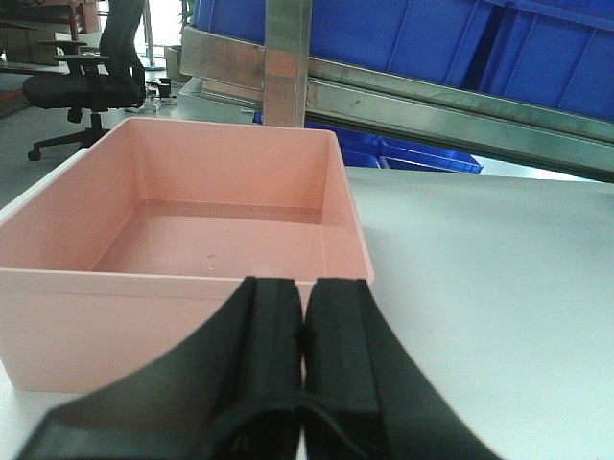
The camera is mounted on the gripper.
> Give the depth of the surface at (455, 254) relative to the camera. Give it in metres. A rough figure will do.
approx. 0.50 m
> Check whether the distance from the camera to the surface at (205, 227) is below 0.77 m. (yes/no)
yes
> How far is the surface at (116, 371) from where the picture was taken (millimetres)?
approx. 307 mm
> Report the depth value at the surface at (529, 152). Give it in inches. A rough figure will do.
approx. 32 in
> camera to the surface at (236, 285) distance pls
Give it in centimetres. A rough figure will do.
approx. 27 cm
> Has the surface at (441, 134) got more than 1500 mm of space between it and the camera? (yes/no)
no
